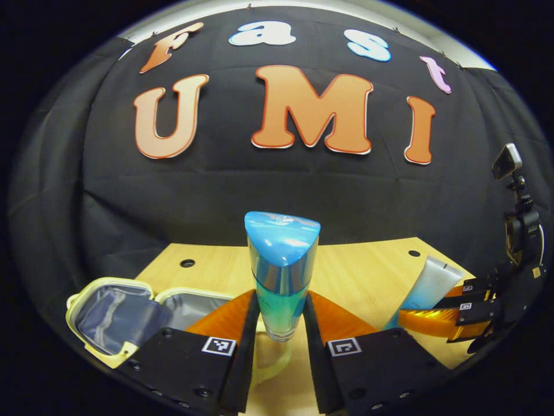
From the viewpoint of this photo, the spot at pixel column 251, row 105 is 18 inches away.
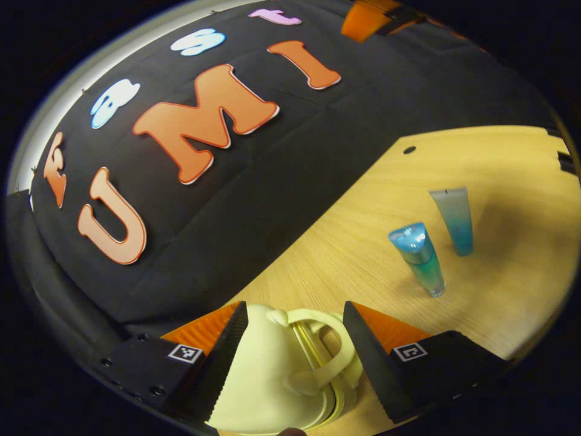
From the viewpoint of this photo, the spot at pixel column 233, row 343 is 4 inches away.
